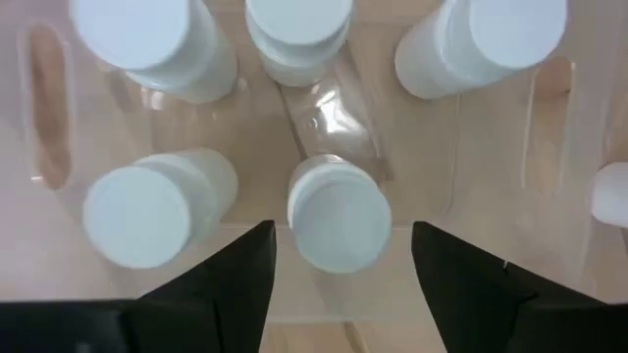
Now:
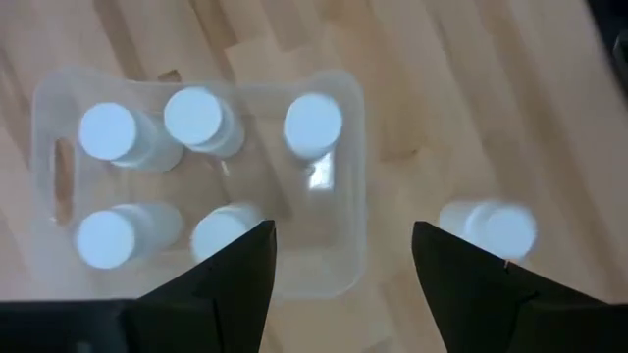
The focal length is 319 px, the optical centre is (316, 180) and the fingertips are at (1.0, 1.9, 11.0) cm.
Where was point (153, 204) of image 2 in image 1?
[202, 154]
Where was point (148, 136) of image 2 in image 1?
[203, 33]
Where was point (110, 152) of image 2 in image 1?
[139, 55]
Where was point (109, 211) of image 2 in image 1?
[140, 166]
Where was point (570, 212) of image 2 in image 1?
out of view
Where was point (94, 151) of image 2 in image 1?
[107, 52]
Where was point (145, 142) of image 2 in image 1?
[199, 43]
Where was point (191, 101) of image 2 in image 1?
out of view
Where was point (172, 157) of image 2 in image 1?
[227, 77]
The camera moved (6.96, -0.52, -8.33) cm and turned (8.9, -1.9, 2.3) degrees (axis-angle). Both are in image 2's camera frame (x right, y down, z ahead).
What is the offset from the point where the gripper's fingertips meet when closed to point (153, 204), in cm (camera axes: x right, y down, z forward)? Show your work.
In image 1: (202, 154)
Lens distortion: small
With the camera's turn undone = (202, 154) rotated by (-8.9, 1.9, -2.3) degrees = (214, 208)
Parallax in x = 214 - 153 = 61 px
Pixels from centre = 214 - 316 = -102 px
Depth = (focal length * move right - pixels from centre * move ahead) / parallax = (319 * 6.96 - (-102) * (-8.33)) / 61 = (2220.24 - 849.66) / 61 = 1370.58 / 61 = 22.5 cm
Right of the camera = (x - centre x) * depth / focal length = (153 - 316) * 22.5 / 319 = -11.5 cm
Down from the camera = (y - centre y) * depth / focal length = (204 - 180) * 22.5 / 319 = 1.7 cm
Offset = (right, down, depth) - fingertips = (-11.5, 1.7, 22.5) - (1.0, 1.9, 11.0) = (-12.5, -0.2, 11.5) cm
Between the fingers? no
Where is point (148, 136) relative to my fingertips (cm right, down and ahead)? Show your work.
In image 1: (203, 33)
Lens distortion: small
With the camera's turn undone = (203, 33) rotated by (-8.9, 1.9, -2.3) degrees = (216, 95)
Parallax in x = 216 - 148 = 68 px
Pixels from centre = 216 - 316 = -100 px
Depth = (focal length * move right - pixels from centre * move ahead) / parallax = (319 * 6.96 - (-100) * (-8.33)) / 68 = (2220.24 - 833) / 68 = 1387.24 / 68 = 20.4 cm
Right of the camera = (x - centre x) * depth / focal length = (148 - 316) * 20.4 / 319 = -10.7 cm
Down from the camera = (y - centre y) * depth / focal length = (136 - 180) * 20.4 / 319 = -2.8 cm
Offset = (right, down, depth) - fingertips = (-10.7, -2.8, 20.4) - (1.0, 1.9, 11.0) = (-11.7, -4.7, 9.4) cm
Between the fingers? no
